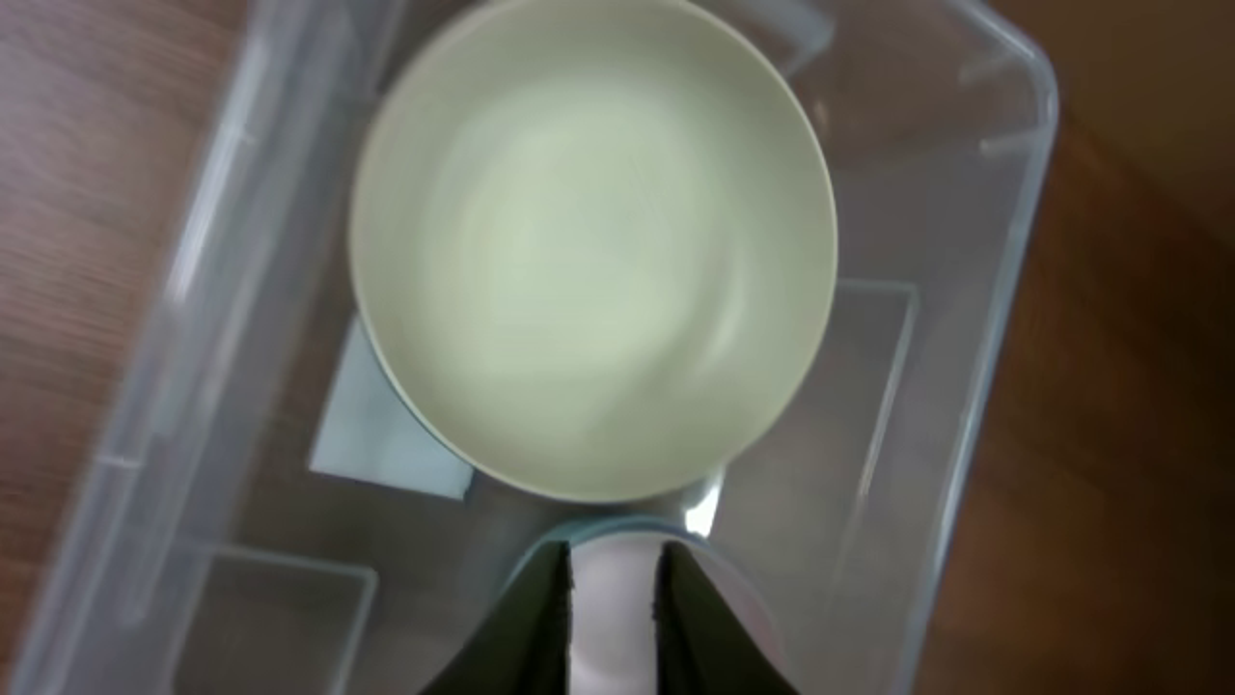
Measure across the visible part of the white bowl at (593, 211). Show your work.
True span ~ 19.5 cm
Edge pixels: (352, 250), (834, 250)
Span in the image = 834 - 352 = 482 px
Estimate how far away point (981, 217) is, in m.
0.266
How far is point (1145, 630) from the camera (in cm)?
52.7
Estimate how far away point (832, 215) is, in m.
0.269
